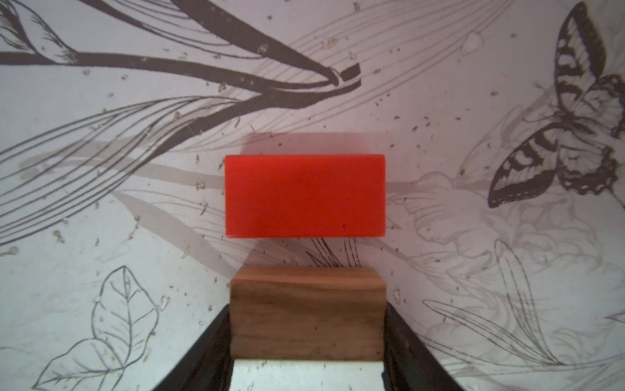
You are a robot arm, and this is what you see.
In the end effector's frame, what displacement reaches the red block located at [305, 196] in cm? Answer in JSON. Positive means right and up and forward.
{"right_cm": -0.1, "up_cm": 5.0, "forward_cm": 1.1}
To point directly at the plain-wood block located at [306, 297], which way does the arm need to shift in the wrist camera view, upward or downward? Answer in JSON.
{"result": "up"}
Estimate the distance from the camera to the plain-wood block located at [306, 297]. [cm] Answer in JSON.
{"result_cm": 8.2}
